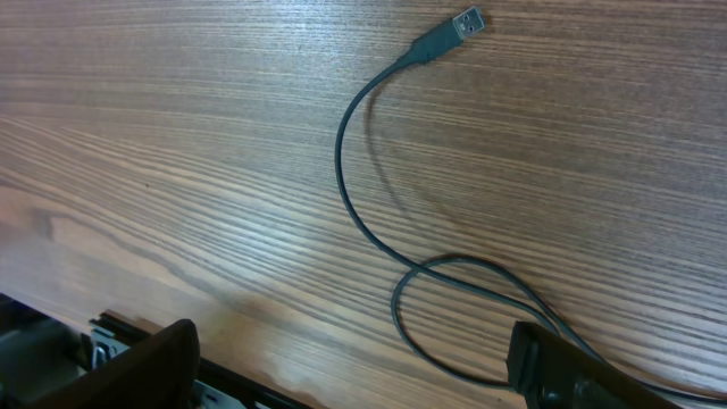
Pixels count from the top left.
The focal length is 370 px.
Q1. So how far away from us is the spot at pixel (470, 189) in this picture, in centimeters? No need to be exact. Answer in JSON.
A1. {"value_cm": 23}

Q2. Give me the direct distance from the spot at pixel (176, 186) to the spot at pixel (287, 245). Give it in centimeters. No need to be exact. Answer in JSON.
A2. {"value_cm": 12}

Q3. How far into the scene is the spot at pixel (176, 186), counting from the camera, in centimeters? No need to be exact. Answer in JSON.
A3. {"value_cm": 33}

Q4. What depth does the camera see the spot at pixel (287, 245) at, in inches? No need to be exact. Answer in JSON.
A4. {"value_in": 12}

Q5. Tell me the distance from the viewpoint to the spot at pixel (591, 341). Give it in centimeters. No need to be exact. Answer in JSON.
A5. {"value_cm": 23}

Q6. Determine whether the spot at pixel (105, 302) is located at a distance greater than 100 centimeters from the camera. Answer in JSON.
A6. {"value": false}

